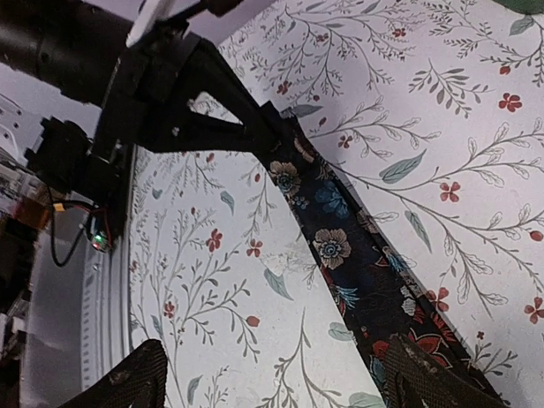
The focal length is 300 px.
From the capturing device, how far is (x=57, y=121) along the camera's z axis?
1.061 ft

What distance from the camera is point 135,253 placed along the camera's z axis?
0.322 meters

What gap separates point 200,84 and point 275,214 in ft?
0.367

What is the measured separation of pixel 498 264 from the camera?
123 millimetres

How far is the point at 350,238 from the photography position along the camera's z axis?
17.1 centimetres

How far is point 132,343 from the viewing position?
260 mm

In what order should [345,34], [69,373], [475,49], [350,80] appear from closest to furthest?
1. [475,49]
2. [350,80]
3. [345,34]
4. [69,373]

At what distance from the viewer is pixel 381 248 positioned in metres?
0.161

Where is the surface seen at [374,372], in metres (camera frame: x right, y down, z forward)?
(0.052, 0.086, 0.131)

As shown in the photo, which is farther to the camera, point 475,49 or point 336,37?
point 336,37

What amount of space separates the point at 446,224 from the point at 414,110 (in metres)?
0.087

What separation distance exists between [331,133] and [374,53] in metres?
0.092

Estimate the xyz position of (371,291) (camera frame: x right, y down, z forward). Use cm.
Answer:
(5.3, 4.7, 15.0)

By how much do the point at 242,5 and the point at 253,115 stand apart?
1.354ft

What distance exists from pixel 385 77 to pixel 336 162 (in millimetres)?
85

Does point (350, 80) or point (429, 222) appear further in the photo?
point (350, 80)

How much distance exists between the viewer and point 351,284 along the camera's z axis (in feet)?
0.513

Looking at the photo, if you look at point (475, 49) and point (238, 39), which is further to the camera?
point (238, 39)

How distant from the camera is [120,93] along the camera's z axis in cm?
12.1

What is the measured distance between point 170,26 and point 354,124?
14.7cm

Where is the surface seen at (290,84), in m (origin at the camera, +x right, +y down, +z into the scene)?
(0.018, -0.119, 0.284)

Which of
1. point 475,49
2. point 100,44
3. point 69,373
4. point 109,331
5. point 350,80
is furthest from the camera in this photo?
point 69,373

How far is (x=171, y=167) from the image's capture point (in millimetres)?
349
